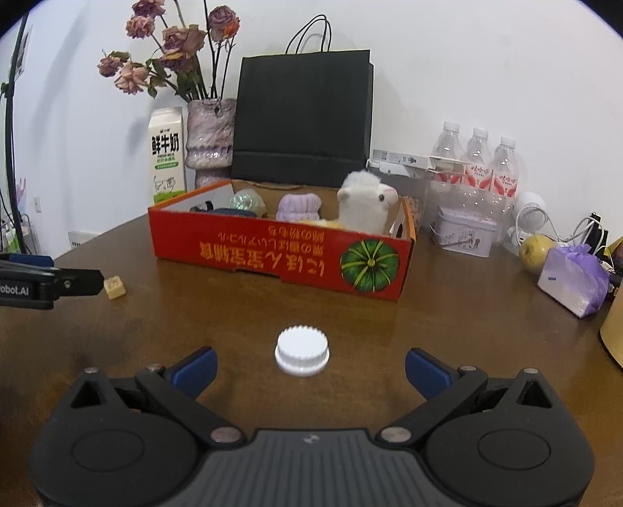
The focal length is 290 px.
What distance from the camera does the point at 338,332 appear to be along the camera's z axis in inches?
9.72

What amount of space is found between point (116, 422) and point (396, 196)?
1.009ft

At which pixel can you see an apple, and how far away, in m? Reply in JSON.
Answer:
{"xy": [537, 249], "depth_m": 0.362}

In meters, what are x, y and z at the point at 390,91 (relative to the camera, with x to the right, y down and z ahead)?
(0.155, -0.376, 0.471)

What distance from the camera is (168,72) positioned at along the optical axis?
46.1 cm

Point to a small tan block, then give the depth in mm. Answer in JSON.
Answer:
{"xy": [115, 288], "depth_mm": 264}

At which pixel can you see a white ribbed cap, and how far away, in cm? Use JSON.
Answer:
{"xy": [302, 349], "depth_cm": 20.1}

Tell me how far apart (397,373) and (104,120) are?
105.6cm

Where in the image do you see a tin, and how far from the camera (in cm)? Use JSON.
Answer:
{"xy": [463, 234], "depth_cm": 43.0}

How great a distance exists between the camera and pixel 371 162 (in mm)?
451

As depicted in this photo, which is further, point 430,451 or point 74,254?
point 74,254

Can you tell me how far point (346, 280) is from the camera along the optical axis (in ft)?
0.976

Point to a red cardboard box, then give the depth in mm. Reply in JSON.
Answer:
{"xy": [280, 257], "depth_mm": 305}

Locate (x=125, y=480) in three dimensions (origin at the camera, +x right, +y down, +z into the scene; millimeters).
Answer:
(-34, 36, 35)

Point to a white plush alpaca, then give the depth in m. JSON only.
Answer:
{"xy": [364, 205], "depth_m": 0.293}

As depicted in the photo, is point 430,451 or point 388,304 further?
point 388,304

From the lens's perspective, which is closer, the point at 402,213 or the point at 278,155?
the point at 402,213

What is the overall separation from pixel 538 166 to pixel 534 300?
13.34 inches

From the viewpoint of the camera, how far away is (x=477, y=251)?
1.429 ft

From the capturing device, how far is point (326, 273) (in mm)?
300

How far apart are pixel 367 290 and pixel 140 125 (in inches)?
31.30

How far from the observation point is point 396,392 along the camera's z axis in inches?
7.42

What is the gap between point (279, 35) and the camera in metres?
0.460
